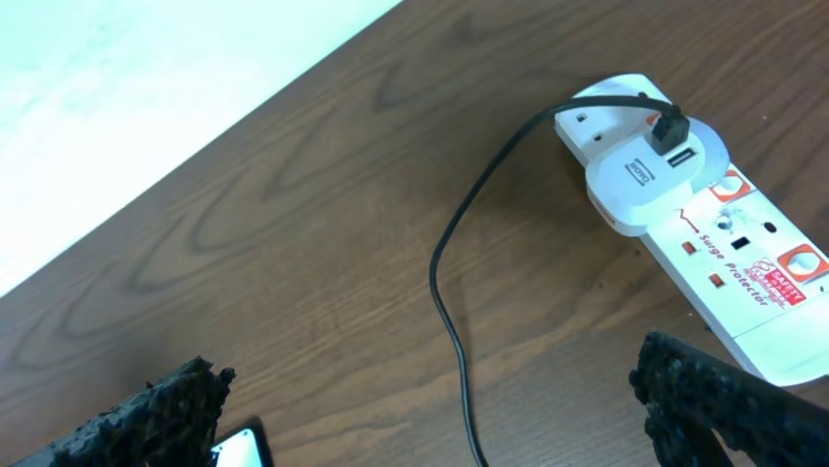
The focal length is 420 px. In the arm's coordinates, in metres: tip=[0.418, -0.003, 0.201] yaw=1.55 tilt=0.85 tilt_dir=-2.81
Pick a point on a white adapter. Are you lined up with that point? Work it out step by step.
White adapter: pixel (746, 267)
Where the gripper would land, going straight down: (527, 388)
Gap right in the picture ≈ 0.127 m
Gap up in the picture ≈ 0.063 m
Picture right, in the arm's axes = (cos(yaw), sin(yaw)) = (cos(1.55), sin(1.55)) = (0.021, 1.000)
Picture up, in the arm's axes = (-sin(yaw), cos(yaw)) = (-1.000, 0.021)
Move = gap right · picture right + gap up · picture up = 0.127 · (0.021, 1.000) + 0.063 · (-1.000, 0.021) = (-0.060, 0.128) m
New position = tip + move = (0.418, -0.003) + (-0.060, 0.128) = (0.358, 0.125) m
Distance to move = √((-0.060)² + 0.128²) = 0.141 m
Lined up (within 0.02 m)? 0.141 ≥ 0.02, so no
